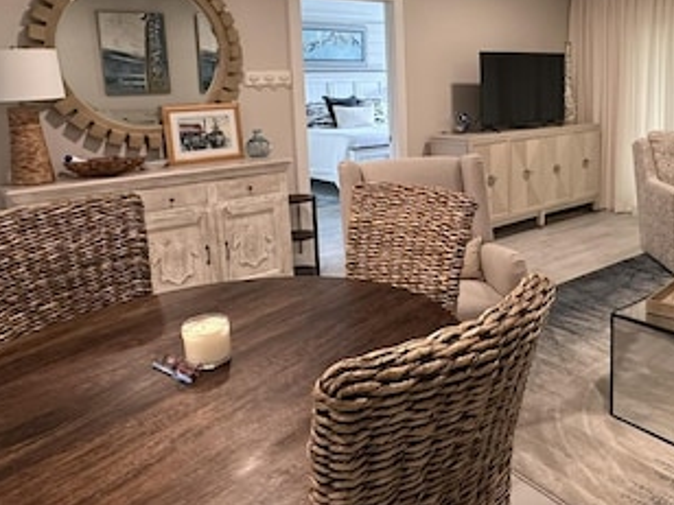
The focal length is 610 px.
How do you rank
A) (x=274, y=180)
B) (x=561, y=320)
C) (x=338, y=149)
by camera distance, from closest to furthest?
(x=561, y=320), (x=274, y=180), (x=338, y=149)

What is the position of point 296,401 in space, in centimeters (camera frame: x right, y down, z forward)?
(-6, 27, 125)

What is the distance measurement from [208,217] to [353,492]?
2.97 metres

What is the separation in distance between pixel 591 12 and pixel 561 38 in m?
0.39

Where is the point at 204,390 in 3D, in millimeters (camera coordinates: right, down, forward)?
(-239, 260, 1346)

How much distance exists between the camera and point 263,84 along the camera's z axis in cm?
406

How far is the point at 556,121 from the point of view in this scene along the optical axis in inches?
208

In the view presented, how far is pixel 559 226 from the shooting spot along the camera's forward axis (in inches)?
202

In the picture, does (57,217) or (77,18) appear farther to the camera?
(77,18)

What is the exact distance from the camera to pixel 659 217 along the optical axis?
12.1ft

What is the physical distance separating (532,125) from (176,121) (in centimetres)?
302

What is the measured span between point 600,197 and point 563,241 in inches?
47.8

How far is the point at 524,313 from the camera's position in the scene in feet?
2.62

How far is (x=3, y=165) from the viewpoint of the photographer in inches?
140

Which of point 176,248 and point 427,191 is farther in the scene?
point 176,248

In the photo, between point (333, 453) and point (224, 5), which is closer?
point (333, 453)

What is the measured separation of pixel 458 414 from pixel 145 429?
0.65 metres

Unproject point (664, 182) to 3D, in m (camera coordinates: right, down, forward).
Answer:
(2.27, -0.47, 3.82)

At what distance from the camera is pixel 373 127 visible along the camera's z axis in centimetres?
770

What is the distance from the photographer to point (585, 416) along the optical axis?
92.7 inches

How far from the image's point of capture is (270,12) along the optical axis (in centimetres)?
397

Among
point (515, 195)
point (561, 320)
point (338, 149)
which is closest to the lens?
point (561, 320)

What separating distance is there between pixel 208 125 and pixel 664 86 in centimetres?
383
